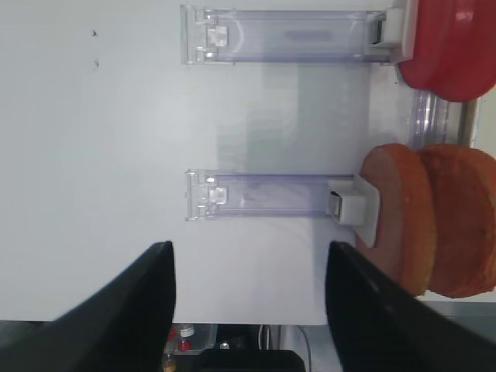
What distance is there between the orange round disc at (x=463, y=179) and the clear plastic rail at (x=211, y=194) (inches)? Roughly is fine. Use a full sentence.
In the real scene, the orange round disc at (x=463, y=179) and the clear plastic rail at (x=211, y=194) are separated by 7 inches, point to point.
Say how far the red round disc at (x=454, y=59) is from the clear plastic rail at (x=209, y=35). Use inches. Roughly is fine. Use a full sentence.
The actual distance between the red round disc at (x=454, y=59) and the clear plastic rail at (x=209, y=35) is close to 6 inches.
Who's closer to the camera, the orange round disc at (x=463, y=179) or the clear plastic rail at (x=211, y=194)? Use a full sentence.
Looking at the orange round disc at (x=463, y=179) and the clear plastic rail at (x=211, y=194), the camera sits closer to the orange round disc.
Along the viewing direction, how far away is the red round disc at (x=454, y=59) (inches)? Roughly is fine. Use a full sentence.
Relative to the camera, the red round disc at (x=454, y=59) sits at a depth of 8 inches.
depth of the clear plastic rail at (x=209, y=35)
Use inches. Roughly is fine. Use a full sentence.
The clear plastic rail at (x=209, y=35) appears at a camera distance of 11 inches.
